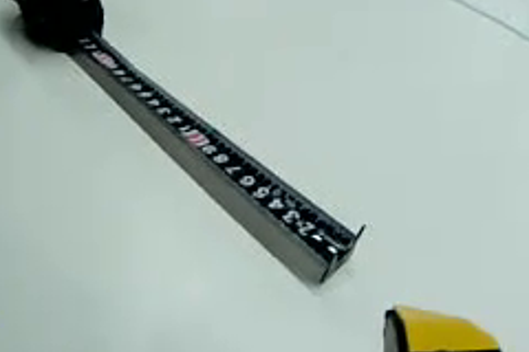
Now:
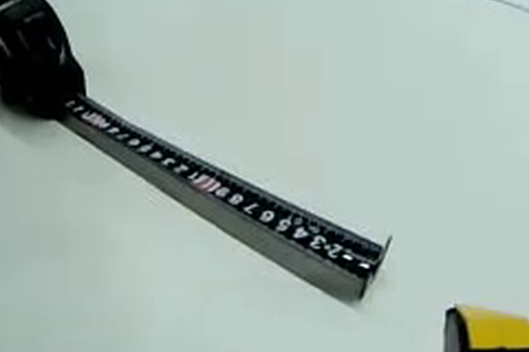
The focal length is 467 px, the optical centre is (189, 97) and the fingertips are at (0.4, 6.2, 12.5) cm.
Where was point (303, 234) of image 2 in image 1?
[278, 205]
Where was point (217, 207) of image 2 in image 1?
[200, 162]
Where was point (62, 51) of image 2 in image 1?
out of view
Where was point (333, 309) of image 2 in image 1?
[294, 287]
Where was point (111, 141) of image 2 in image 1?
[114, 82]
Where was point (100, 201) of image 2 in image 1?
[89, 134]
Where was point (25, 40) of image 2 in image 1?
out of view
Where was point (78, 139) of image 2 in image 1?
[83, 75]
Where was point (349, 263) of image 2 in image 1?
[318, 244]
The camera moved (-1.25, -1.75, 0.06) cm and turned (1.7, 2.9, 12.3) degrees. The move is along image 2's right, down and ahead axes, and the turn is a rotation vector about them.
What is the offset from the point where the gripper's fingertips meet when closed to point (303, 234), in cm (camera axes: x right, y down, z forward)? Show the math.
Match in image 1: (278, 205)
Lens distortion: too large to triangulate
Estimated depth: about 21.4 cm
Right of the camera: about 5.5 cm
Down from the camera: about 6.6 cm
Offset = (right, down, depth) - fingertips = (5.5, 6.6, 21.4) - (0.4, 6.2, 12.5) = (5.1, 0.4, 8.9) cm
Would closing now pinch that exact spot? no
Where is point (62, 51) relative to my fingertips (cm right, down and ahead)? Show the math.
Match in image 1: out of view, so can't triangulate
Estimated depth: about 31.9 cm
Right of the camera: about -8.9 cm
Down from the camera: about -3.2 cm
Offset = (right, down, depth) - fingertips = (-8.9, -3.2, 31.9) - (0.4, 6.2, 12.5) = (-9.3, -9.4, 19.4) cm
Would closing now pinch that exact spot? no
